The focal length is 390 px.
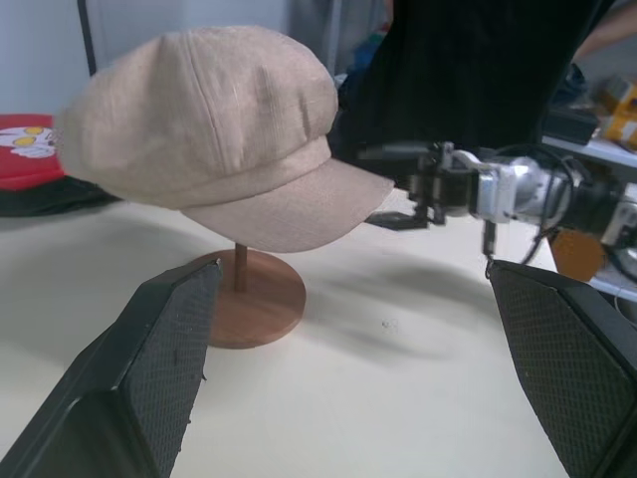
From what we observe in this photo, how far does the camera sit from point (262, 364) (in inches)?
13.18

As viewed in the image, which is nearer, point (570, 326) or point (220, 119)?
point (570, 326)

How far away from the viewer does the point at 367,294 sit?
433 mm

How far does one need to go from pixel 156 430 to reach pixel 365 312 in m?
0.35

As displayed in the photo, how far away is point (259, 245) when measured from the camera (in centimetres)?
26.5

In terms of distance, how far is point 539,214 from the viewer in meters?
0.36

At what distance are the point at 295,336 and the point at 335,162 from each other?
0.16 m

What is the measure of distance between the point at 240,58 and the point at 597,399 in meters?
0.24

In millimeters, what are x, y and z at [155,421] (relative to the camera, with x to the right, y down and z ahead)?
(-27, 30, 65)

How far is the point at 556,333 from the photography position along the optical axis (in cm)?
7.4

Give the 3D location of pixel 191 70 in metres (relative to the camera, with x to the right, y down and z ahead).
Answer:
(-0.075, -0.101, 0.230)

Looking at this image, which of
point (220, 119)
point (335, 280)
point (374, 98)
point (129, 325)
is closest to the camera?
point (129, 325)

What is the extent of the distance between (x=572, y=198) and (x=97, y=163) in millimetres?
378

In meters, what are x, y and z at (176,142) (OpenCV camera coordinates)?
(-0.085, -0.059, 0.234)

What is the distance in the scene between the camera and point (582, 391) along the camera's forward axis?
67 mm

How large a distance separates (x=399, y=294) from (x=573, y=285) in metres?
0.37

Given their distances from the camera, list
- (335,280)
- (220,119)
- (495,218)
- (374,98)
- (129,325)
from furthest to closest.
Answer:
(374,98) > (335,280) > (495,218) > (220,119) > (129,325)

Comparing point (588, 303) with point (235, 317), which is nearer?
point (588, 303)

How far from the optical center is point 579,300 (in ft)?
0.24

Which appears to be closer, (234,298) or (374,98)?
(234,298)

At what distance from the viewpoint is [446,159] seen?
0.36m

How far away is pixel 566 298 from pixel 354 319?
333 millimetres

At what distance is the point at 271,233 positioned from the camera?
268 mm
